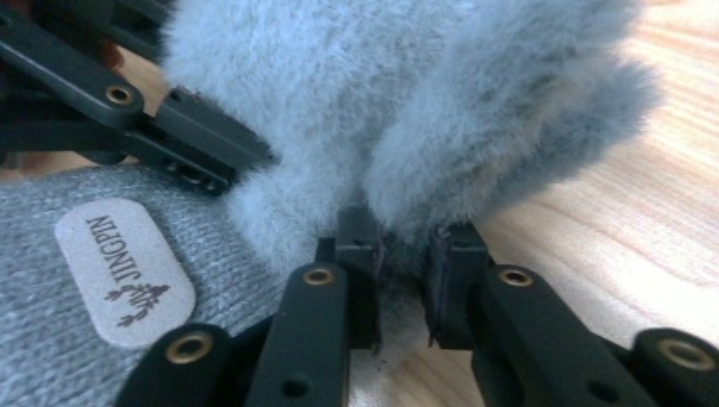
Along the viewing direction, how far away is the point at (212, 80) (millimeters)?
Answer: 92
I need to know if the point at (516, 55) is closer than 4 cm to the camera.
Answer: no
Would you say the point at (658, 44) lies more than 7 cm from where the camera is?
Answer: yes
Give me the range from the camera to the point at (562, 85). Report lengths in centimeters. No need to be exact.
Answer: 7
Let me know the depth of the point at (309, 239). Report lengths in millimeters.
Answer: 99
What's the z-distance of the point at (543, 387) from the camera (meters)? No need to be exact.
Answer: 0.05
